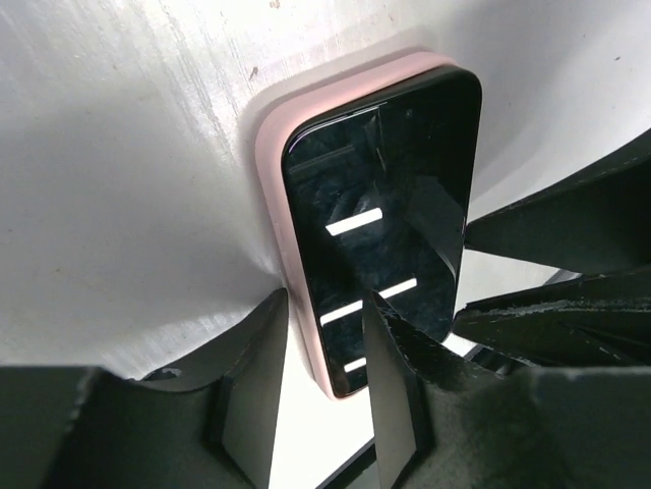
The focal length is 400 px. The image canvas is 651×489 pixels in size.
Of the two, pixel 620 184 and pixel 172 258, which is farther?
pixel 620 184

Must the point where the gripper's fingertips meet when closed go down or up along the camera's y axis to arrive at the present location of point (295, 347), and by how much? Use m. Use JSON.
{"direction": "down", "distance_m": 0.025}

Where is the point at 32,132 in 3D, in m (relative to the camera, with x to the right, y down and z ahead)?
(-0.061, -0.024, 0.081)

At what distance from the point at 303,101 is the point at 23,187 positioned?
0.07 metres

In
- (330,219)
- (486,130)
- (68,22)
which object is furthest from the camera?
(486,130)

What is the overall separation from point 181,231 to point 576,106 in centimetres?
21.0

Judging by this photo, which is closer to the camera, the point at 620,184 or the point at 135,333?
the point at 135,333

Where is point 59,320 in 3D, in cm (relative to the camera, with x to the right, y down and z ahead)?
(-7.1, 1.8, 10.5)

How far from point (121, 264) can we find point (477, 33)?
139 mm

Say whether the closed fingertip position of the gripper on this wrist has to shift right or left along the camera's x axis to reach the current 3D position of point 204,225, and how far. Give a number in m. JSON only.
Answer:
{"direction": "left", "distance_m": 0.034}

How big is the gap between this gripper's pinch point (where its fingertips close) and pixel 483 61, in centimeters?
10.7

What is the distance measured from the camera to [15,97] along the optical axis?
77mm

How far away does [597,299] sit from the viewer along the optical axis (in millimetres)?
119

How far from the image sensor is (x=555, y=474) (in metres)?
0.03

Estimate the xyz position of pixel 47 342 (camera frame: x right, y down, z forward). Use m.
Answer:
(-0.075, 0.025, 0.106)

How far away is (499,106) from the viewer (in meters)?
0.17

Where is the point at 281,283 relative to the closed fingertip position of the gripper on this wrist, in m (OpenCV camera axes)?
(-0.016, -0.005, -0.002)

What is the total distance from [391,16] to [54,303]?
0.399 feet

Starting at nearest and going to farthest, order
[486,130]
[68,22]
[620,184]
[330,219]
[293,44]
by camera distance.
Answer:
[68,22] → [293,44] → [330,219] → [620,184] → [486,130]

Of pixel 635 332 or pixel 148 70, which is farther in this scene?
pixel 635 332

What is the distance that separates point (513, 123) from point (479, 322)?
3.88 inches

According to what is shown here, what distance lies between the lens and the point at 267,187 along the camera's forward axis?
0.12m

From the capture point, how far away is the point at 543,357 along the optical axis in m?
0.14

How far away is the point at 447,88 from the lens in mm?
120

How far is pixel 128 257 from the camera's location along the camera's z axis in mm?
107

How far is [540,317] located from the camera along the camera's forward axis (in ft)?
0.43

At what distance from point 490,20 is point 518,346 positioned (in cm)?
11.7
